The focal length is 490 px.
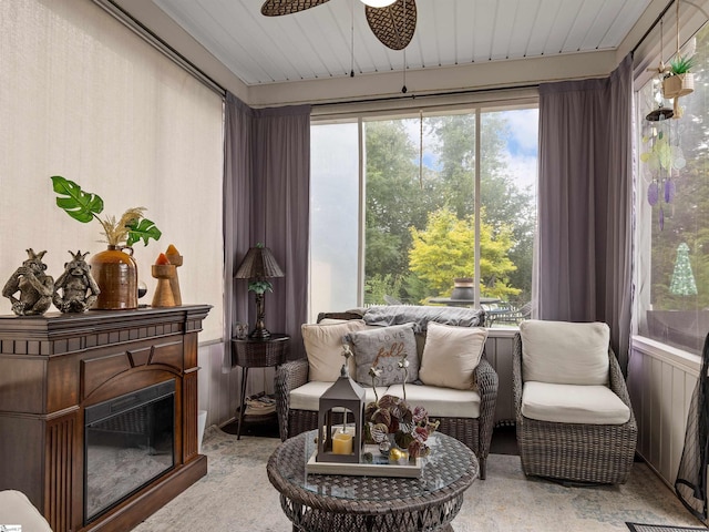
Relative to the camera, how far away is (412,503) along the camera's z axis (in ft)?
5.33

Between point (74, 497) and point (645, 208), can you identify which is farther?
point (645, 208)

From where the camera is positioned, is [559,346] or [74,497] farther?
[559,346]

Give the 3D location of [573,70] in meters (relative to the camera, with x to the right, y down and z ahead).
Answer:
(1.64, -1.47, 3.68)

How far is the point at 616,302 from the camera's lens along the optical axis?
3.36 m

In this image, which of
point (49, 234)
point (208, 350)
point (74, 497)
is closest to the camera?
point (74, 497)

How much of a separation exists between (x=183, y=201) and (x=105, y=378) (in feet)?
5.09

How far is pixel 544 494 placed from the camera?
2645 mm

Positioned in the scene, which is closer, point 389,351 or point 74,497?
point 74,497

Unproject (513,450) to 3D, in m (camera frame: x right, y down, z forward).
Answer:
(1.08, 1.25, 3.34)

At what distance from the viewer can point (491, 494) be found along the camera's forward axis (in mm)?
2654

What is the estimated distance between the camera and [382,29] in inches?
87.0

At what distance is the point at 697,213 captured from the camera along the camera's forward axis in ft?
8.25

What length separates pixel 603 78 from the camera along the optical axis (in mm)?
3611

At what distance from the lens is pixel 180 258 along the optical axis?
9.41ft

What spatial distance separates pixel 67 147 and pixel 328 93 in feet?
7.56

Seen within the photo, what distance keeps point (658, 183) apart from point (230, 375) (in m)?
3.37

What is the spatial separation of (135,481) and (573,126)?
3612mm

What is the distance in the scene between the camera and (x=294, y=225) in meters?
4.16

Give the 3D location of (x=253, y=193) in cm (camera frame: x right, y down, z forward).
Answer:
(-88, -63, 427)

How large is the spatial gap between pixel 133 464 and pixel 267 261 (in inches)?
73.6

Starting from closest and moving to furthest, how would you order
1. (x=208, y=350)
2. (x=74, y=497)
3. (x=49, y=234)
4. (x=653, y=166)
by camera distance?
1. (x=74, y=497)
2. (x=49, y=234)
3. (x=653, y=166)
4. (x=208, y=350)

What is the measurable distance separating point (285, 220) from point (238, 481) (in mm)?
2126
